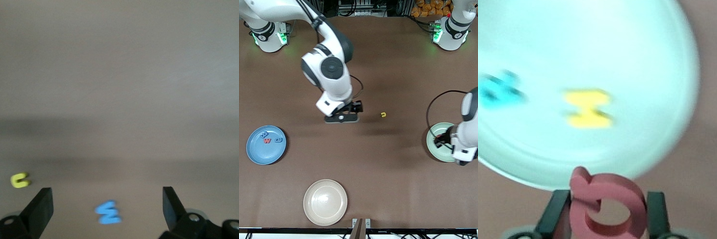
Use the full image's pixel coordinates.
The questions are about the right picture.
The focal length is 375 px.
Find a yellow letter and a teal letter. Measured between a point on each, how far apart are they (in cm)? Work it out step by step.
Yellow letter: pixel (587, 109), depth ≈ 29.5 cm
Teal letter: pixel (499, 91), depth ≈ 29.4 cm
Difference in the image plane ≈ 7.1 cm
Depth difference = 29.5 − 29.4 = 0.1 cm
Distance = √(difference in the image plane² + depth difference²) = √(7.1² + 0.1²) = 7.1 cm
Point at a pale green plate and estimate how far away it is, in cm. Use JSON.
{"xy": [551, 1], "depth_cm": 27.4}
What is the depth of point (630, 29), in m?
0.277
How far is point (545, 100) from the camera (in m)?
0.302
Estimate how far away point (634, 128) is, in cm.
30.2
